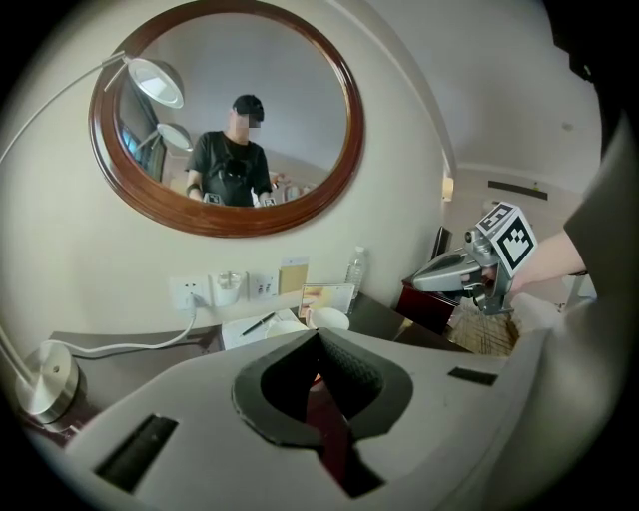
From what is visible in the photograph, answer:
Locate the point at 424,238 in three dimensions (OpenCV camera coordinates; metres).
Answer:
(1.131, -0.147, 1.350)

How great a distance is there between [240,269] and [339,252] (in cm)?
36.1

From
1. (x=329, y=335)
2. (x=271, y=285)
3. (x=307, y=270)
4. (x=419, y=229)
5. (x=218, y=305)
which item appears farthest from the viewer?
(x=419, y=229)

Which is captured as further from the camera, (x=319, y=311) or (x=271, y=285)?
(x=271, y=285)

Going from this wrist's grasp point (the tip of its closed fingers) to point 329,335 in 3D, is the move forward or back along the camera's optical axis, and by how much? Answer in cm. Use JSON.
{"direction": "back", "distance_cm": 1.9}

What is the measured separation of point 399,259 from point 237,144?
112.2cm

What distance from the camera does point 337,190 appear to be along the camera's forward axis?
460 millimetres

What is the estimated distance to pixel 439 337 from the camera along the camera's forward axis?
37.9 cm

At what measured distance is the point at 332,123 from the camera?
1.313 ft

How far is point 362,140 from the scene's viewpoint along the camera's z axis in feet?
1.553

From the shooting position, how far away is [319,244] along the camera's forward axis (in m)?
0.504

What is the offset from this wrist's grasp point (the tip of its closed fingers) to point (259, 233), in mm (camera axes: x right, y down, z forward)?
(-142, -99, 237)

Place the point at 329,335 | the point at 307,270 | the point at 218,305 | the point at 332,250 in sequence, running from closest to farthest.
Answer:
the point at 329,335
the point at 218,305
the point at 307,270
the point at 332,250

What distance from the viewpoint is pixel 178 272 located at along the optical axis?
10.57 inches

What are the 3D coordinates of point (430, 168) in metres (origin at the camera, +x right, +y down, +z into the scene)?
(1.089, -0.793, 1.103)

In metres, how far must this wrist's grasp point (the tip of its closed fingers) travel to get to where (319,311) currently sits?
0.224

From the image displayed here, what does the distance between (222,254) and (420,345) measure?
60.6 cm

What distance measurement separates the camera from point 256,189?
0.323m

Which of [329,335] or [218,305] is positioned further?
[218,305]

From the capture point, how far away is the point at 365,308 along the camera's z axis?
539 millimetres

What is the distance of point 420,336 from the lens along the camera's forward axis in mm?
393

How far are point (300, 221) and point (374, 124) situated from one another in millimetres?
577

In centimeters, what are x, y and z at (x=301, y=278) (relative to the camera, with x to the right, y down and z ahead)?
(-4.6, 8.8, 49.1)

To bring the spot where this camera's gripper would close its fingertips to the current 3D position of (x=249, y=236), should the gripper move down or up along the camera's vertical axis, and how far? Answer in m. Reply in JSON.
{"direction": "up", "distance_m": 0.092}

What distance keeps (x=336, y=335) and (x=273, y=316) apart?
377 mm

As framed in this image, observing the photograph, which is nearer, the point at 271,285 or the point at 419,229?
the point at 271,285

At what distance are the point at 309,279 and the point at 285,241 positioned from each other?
171 mm
